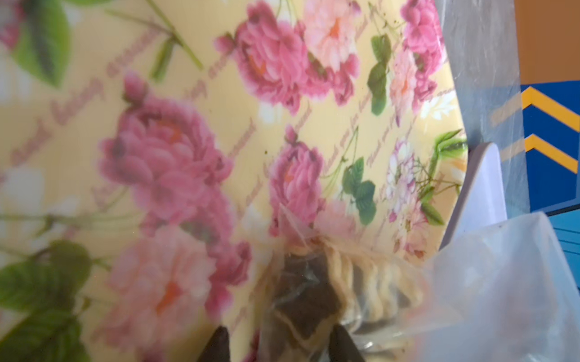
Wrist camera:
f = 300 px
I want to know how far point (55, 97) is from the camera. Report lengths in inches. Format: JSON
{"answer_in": 2.5}
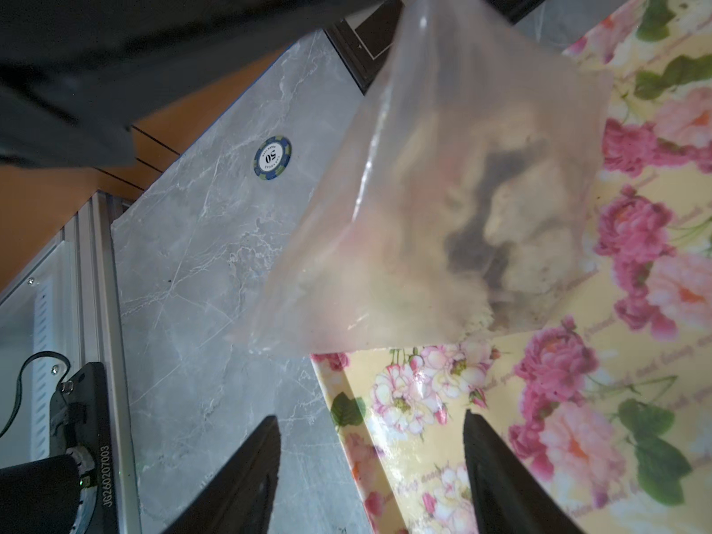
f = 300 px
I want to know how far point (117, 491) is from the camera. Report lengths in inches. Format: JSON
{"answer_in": 10.3}
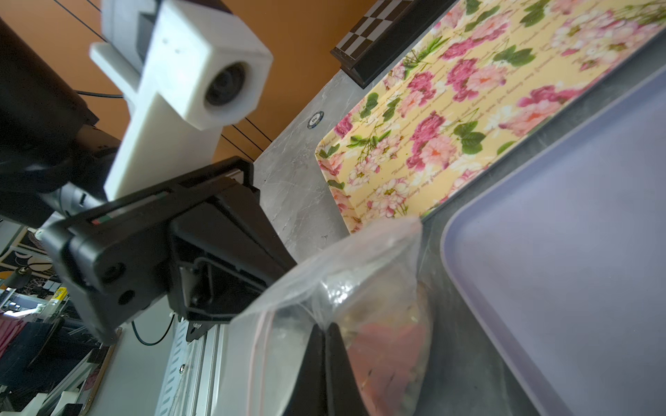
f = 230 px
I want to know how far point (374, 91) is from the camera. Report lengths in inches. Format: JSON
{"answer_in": 12.8}
